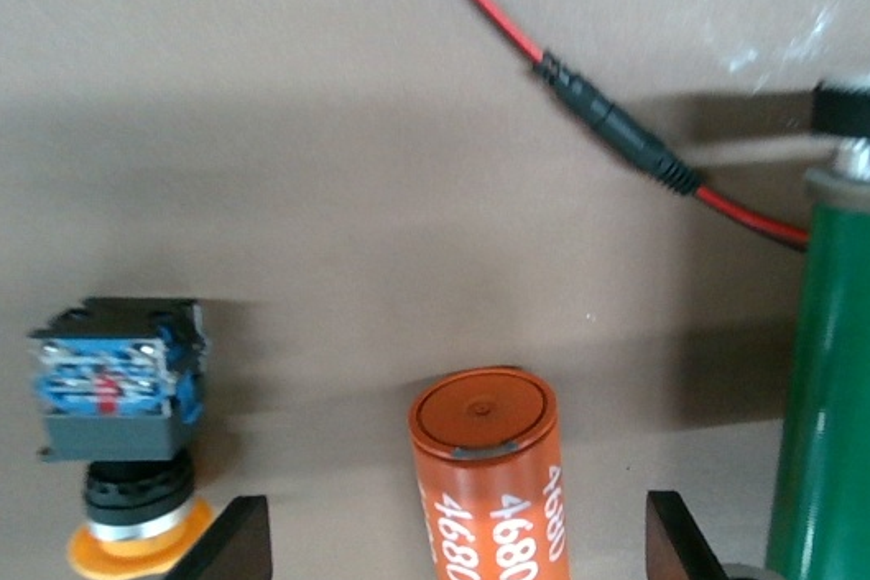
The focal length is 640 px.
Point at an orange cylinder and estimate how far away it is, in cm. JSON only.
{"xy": [484, 424], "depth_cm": 18.6}
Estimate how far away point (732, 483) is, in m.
0.239
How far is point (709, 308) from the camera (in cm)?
21.2
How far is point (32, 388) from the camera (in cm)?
20.0
